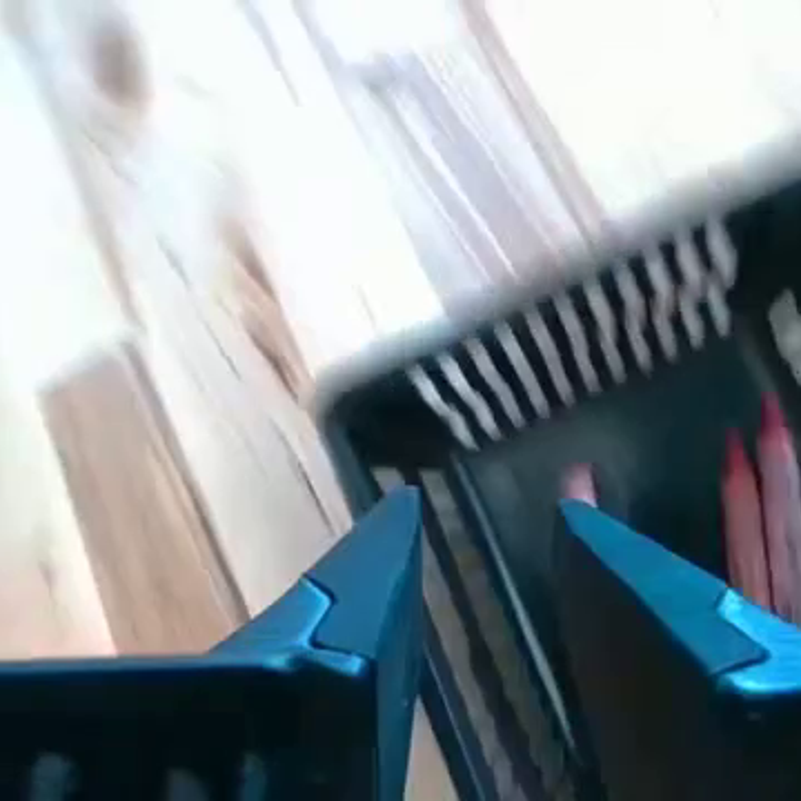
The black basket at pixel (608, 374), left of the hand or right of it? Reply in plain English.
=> Right for the black basket at pixel (608, 374).
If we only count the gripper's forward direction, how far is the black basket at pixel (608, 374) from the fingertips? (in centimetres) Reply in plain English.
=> It's 7.7 cm.
